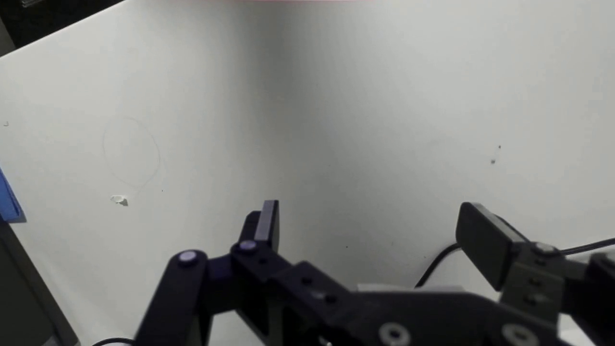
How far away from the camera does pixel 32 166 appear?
0.47 meters

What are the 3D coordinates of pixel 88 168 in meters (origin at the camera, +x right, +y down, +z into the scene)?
(-0.297, -0.005, 0.456)

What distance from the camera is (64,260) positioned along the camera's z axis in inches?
19.94

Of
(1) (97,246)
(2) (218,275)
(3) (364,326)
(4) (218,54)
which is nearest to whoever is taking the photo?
(3) (364,326)

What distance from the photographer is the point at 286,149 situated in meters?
0.41

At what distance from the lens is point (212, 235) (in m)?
0.46

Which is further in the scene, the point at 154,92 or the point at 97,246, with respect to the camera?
the point at 97,246

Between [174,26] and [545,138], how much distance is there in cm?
44.7

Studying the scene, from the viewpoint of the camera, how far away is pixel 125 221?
1.552 feet

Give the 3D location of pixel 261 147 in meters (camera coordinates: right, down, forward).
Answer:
(-0.052, -0.031, 0.416)

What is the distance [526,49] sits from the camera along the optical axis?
0.35m

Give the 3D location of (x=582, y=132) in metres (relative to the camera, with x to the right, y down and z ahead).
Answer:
(0.310, -0.045, 0.365)

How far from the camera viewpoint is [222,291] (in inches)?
4.36

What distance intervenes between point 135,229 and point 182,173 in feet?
0.39

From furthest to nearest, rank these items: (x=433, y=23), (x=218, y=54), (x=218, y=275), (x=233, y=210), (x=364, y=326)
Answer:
(x=233, y=210), (x=218, y=54), (x=433, y=23), (x=218, y=275), (x=364, y=326)

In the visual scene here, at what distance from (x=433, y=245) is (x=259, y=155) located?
253 millimetres

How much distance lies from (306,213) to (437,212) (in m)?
0.17

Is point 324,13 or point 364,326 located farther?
point 324,13

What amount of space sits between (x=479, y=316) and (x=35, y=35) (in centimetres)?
180.8

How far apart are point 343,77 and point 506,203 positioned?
24.8 centimetres

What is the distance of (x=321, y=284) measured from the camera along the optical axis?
3.49 inches

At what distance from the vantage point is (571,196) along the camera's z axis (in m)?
0.39

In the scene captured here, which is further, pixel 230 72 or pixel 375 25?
pixel 230 72
